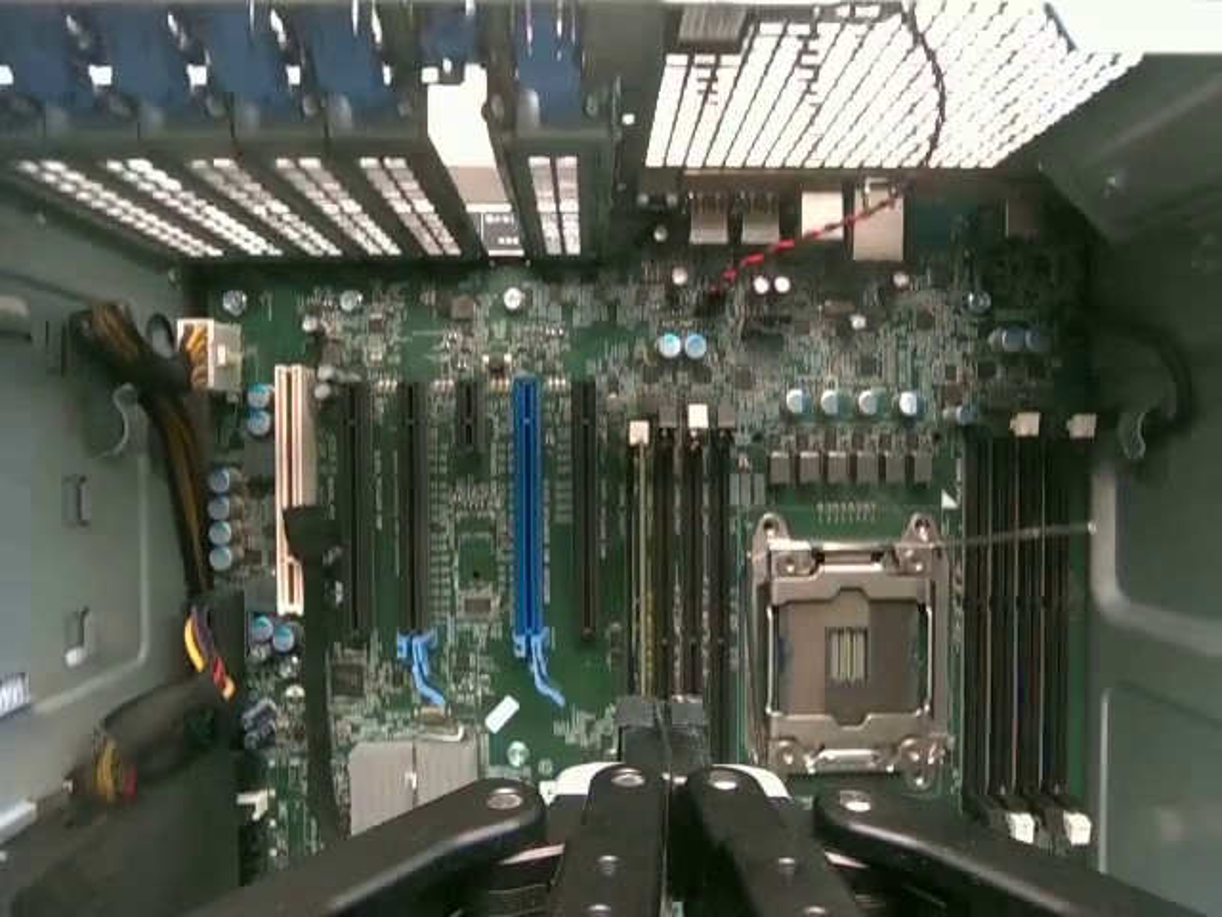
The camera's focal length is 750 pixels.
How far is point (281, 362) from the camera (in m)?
0.270
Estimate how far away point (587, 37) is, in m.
0.150
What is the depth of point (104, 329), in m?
0.201
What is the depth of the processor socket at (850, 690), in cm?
27.4
